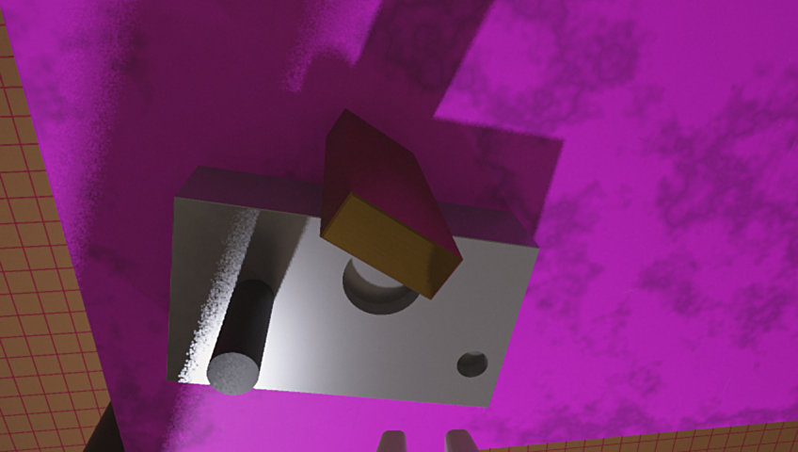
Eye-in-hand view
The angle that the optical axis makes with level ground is 66°.
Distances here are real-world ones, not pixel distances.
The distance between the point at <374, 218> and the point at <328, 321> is 12.6 cm.
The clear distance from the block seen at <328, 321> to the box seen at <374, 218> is 0.9 cm.
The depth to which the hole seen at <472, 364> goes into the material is 1.0 cm.
